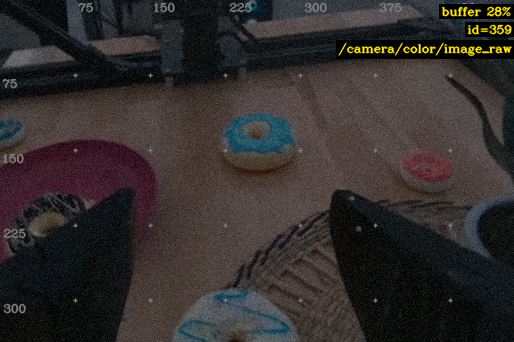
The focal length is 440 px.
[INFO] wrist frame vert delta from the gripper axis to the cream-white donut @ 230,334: 168 mm down
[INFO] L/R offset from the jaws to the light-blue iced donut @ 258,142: 56 mm to the right
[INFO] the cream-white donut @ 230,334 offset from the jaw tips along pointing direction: 132 mm
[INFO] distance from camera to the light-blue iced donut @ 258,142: 470 mm
